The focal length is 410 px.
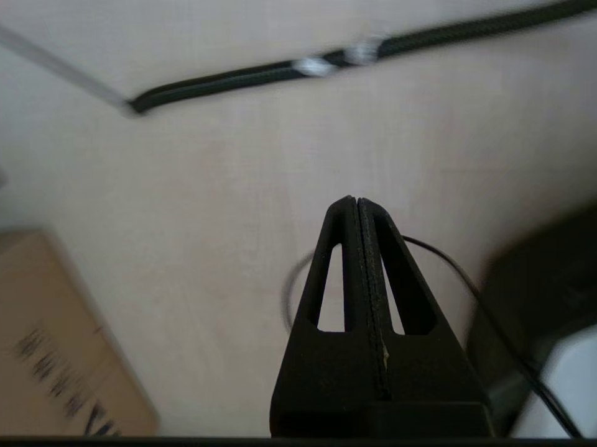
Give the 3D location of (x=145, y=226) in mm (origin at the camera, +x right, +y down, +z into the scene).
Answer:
(-230, 5, 625)

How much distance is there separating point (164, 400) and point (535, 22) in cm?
90.2

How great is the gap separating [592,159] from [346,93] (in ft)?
0.912

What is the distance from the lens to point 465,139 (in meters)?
0.443

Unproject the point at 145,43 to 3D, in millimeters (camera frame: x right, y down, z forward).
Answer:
(-179, -212, 485)

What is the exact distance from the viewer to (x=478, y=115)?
0.428 metres

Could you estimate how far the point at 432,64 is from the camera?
416 millimetres

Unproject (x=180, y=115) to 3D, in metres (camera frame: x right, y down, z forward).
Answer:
(-0.148, -0.136, 0.519)

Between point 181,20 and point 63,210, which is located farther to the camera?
point 63,210

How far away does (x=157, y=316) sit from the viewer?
28.55 inches

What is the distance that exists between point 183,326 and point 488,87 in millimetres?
600

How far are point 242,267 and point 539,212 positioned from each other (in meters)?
0.408

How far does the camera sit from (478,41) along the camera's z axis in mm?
395

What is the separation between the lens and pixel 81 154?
587mm

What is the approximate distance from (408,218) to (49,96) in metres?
0.500

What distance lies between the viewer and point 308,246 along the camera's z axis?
0.571 m

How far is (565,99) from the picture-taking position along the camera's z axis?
39.8 centimetres

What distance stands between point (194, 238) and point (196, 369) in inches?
12.07

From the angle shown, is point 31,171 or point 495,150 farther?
point 31,171

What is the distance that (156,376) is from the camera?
2.687 feet

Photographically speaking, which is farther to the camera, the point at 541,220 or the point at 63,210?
the point at 63,210
